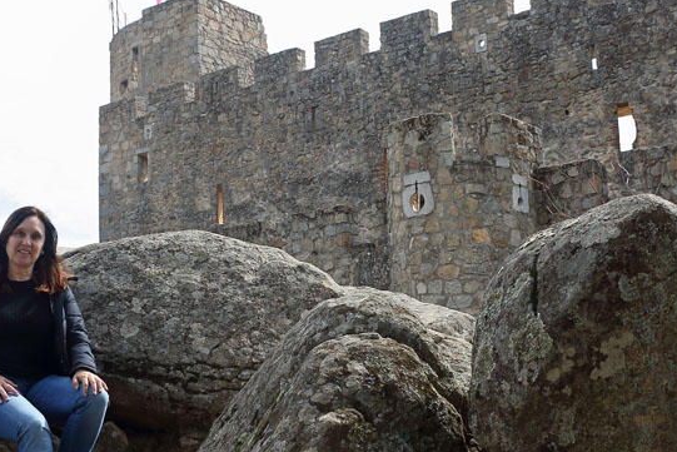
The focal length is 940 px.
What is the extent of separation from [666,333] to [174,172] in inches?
830

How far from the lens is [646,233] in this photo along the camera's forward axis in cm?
341

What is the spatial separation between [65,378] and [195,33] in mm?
20185

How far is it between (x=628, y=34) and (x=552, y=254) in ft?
49.7

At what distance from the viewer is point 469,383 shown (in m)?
3.85

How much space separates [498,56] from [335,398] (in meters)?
16.2

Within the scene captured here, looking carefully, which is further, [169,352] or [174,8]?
[174,8]

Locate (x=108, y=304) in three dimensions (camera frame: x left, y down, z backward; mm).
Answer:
(1430, 490, -5778)

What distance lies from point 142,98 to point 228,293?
1922cm

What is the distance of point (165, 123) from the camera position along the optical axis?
23952mm

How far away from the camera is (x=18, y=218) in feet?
16.9

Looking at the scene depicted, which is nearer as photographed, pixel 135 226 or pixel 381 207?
pixel 381 207

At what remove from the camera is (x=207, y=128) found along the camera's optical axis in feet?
76.7

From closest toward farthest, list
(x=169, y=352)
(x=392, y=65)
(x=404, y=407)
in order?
(x=404, y=407)
(x=169, y=352)
(x=392, y=65)

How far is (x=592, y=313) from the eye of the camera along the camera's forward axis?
11.1 ft

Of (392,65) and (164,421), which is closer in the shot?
(164,421)

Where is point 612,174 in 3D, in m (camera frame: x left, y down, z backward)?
(-3.07, -0.57, -10.54)

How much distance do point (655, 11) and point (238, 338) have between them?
13.9m

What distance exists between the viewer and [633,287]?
3370 mm

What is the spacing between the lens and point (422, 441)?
387 cm

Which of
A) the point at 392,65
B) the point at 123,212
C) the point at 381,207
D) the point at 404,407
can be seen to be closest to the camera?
the point at 404,407

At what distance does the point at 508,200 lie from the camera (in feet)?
32.2

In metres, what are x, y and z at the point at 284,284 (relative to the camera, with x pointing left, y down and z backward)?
(0.36, 0.39, -6.24)
